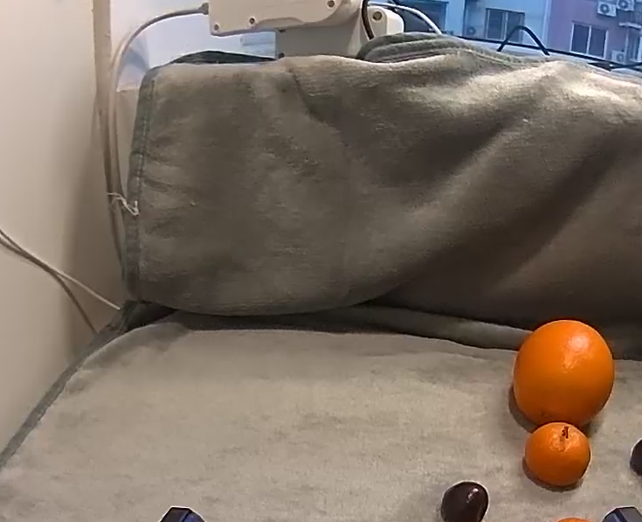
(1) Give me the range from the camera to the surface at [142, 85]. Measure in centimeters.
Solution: 37.7 cm
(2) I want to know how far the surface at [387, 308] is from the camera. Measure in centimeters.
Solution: 40.2 cm
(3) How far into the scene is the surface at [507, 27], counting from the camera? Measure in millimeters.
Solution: 1038 mm
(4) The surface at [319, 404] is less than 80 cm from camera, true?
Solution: yes
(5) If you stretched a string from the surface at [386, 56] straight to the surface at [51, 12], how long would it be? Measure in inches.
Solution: 9.3 in
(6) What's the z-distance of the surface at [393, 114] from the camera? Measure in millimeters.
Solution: 333 mm
